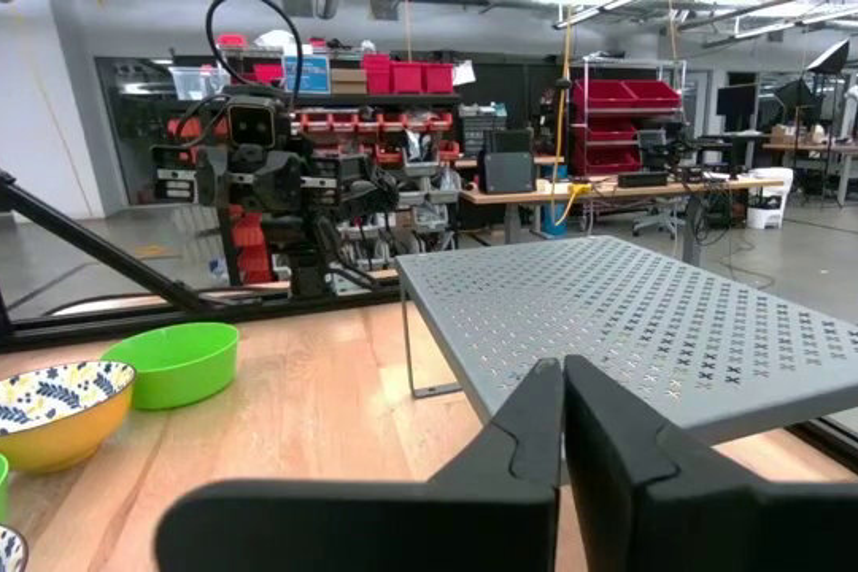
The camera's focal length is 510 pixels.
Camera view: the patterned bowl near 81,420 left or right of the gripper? left
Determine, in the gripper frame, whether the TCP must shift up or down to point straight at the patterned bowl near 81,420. down
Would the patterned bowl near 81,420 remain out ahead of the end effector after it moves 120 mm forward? yes
